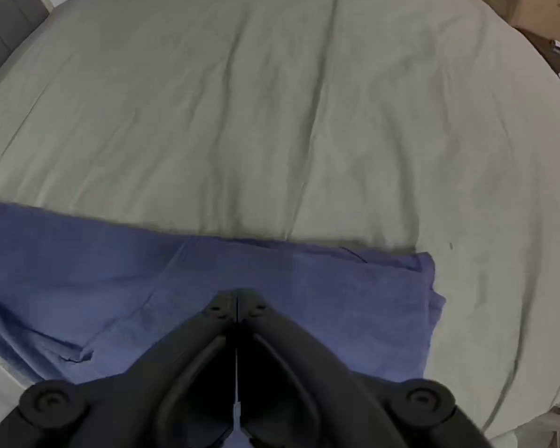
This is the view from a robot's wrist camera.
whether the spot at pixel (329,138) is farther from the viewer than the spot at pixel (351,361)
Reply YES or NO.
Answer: YES
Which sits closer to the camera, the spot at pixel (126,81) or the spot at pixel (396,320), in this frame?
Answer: the spot at pixel (396,320)
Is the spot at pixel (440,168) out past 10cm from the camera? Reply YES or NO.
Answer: YES
